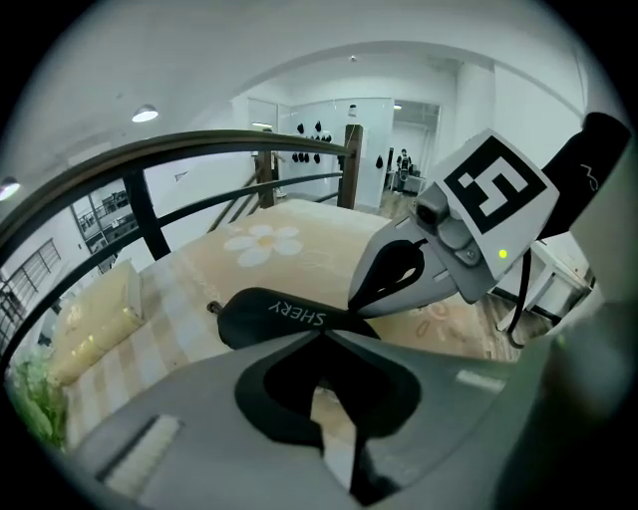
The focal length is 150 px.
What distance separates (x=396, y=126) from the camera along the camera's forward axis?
318.7cm

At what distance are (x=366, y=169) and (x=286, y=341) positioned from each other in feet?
11.71

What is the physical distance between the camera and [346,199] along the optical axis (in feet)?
4.97

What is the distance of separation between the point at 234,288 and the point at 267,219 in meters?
0.26

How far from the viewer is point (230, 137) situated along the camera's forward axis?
1.244 ft

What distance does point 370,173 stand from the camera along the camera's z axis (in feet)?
9.57

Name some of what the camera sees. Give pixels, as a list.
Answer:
- black glasses case (274, 317)

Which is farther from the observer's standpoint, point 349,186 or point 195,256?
point 349,186

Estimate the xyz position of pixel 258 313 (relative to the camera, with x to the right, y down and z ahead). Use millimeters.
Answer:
(-54, 50, 123)

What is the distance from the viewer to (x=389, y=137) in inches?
93.51

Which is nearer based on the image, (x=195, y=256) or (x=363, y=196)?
(x=195, y=256)

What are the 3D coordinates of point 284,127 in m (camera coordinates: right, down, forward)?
(-0.929, -3.399, 3.150)

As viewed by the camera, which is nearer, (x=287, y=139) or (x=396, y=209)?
(x=287, y=139)

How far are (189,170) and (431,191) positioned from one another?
7.266 ft

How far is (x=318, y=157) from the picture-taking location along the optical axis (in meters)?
3.26

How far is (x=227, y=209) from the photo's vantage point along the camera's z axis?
177.9cm

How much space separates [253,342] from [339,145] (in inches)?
51.20

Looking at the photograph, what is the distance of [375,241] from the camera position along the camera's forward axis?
5.99 inches
